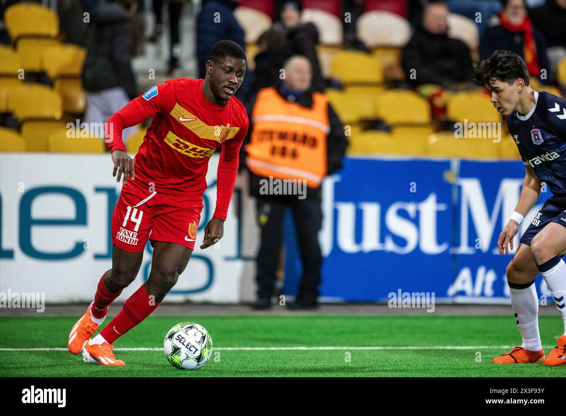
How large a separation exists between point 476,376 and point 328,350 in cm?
160

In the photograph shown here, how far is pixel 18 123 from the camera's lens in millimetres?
10523

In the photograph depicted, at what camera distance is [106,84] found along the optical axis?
10.0m

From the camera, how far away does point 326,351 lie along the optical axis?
21.0 feet

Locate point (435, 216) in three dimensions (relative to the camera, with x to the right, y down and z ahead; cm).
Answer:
(177, 9, 935)

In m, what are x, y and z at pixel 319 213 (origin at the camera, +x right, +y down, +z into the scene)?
(0.41, 0.07, 9.03)

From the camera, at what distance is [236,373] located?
5219 millimetres

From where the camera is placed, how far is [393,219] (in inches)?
366

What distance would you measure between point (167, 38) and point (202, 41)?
285cm

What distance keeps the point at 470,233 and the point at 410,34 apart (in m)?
5.19

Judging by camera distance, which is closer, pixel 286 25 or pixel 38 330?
pixel 38 330

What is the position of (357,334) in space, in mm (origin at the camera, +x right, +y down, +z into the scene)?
(687, 1170, 7453)

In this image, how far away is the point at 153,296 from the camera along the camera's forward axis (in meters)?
5.52

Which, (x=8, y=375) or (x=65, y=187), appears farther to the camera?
(x=65, y=187)

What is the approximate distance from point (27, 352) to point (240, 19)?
8067 millimetres

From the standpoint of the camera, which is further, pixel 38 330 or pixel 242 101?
pixel 242 101

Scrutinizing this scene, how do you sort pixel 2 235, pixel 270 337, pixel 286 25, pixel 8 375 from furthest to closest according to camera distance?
pixel 286 25
pixel 2 235
pixel 270 337
pixel 8 375

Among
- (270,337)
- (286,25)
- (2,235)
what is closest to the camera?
(270,337)

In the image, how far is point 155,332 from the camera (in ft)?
24.1

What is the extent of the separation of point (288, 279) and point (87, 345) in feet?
13.3

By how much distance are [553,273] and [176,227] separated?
264 centimetres

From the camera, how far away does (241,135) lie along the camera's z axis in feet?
18.8

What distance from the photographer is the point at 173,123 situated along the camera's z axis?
5551 millimetres
